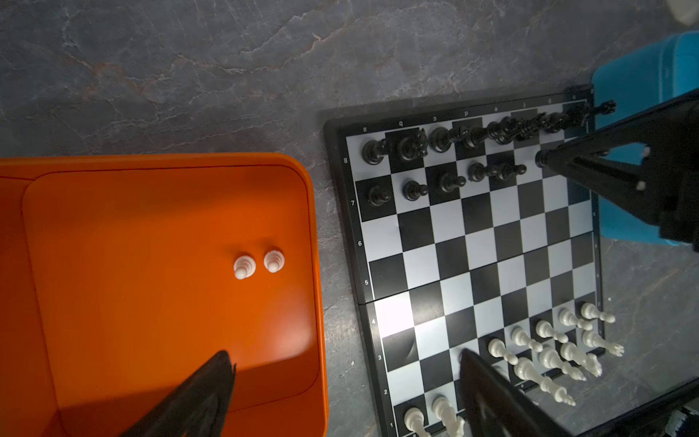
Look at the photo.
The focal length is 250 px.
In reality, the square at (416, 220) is 3.0 cm wide.
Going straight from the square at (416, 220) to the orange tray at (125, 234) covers 21.9 cm.
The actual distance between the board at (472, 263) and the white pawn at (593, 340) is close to 17.5 cm.
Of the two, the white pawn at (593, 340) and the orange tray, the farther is the white pawn.
